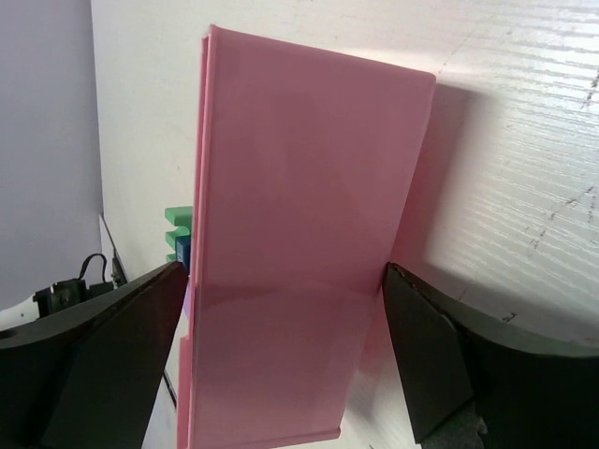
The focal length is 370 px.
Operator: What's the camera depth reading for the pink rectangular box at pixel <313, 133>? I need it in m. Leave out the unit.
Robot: 0.116
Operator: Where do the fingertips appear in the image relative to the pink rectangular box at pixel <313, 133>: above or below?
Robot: below
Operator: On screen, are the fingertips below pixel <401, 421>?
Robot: no
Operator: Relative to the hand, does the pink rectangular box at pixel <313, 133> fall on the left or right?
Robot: right
